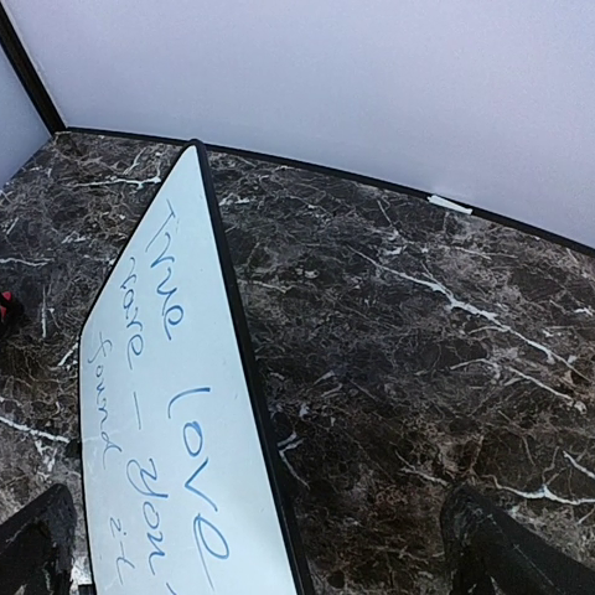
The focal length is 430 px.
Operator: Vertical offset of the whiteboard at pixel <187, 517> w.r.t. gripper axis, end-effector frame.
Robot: Down: 4.2 inches.
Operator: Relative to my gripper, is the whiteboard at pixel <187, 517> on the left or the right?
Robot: Left.
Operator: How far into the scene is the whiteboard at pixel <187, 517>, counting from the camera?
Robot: 8.1 inches.
